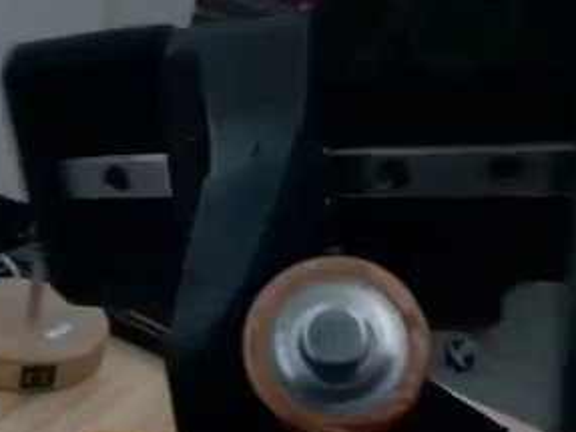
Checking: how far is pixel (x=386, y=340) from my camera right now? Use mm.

roughly 69 mm

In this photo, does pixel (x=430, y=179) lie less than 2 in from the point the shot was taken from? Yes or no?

no

